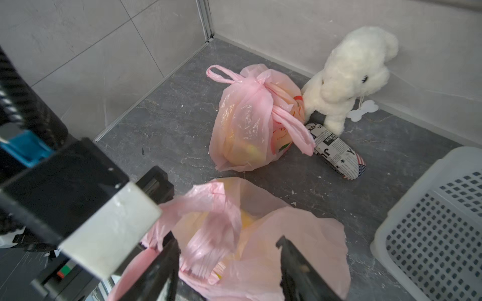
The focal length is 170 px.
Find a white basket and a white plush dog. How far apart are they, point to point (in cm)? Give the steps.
White basket: at (425, 245), depth ≈ 32.5 cm
White plush dog: at (354, 75), depth ≈ 29.3 cm
Gap in the image plane ≈ 33.2 cm
Depth gap = 32.5 − 29.3 = 3.2 cm
Distance = √(gap in the image plane² + depth gap²) = √(33.2² + 3.2²) = 33.4 cm
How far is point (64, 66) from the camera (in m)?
0.483
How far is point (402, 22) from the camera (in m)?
0.355
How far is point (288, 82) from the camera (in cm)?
39.2
